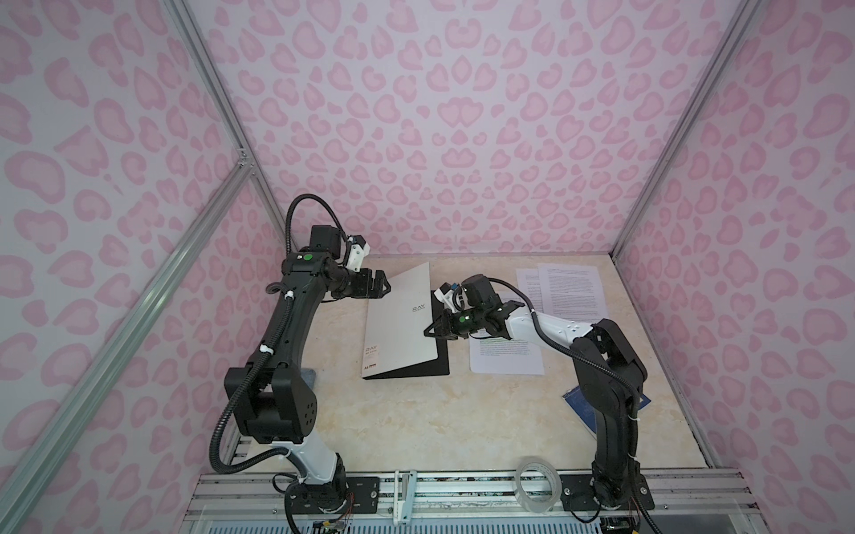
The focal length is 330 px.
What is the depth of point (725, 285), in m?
0.818
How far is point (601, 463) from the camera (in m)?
0.648
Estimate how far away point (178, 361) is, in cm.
71.8
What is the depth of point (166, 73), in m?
0.681
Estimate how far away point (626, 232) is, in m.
1.183
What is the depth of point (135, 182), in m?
0.619
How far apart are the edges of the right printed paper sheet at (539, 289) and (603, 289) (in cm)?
21.7
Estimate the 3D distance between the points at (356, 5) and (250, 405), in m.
0.815
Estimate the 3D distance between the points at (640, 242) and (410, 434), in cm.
96.9
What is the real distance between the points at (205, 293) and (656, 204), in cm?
130.4
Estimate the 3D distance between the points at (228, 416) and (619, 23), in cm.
104.6
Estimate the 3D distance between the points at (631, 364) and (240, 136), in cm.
104.7
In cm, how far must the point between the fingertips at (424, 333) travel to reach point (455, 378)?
16.5
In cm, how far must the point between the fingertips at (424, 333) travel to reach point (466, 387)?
19.7
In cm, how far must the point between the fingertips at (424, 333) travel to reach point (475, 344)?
19.7
